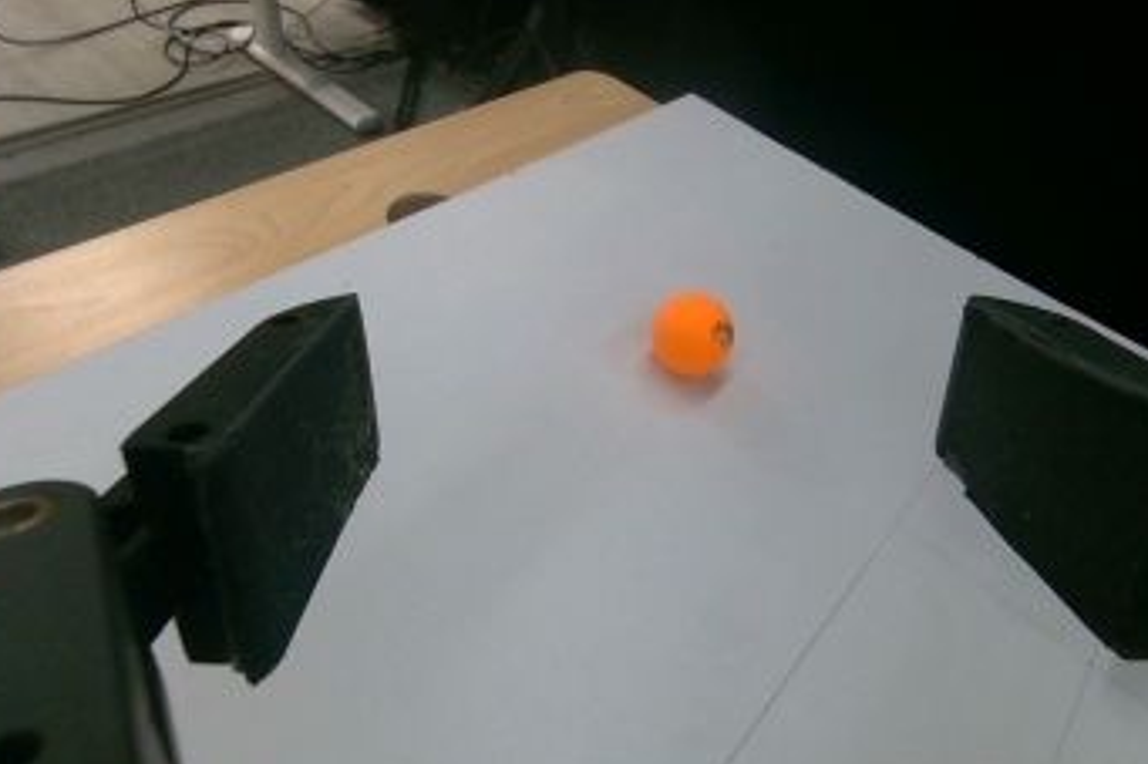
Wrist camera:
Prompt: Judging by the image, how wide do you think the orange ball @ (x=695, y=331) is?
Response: It measures about 3.6 centimeters.

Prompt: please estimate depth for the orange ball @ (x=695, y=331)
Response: 33.9 centimeters from the camera.

